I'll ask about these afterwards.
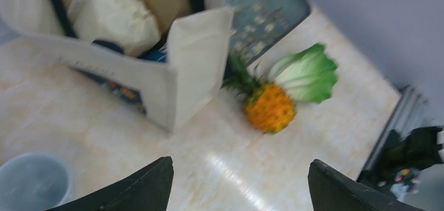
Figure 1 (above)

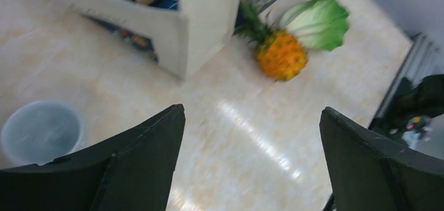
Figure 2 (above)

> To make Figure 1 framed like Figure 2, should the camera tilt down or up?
down
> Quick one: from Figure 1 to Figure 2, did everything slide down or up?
up
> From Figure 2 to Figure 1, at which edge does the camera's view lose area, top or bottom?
bottom
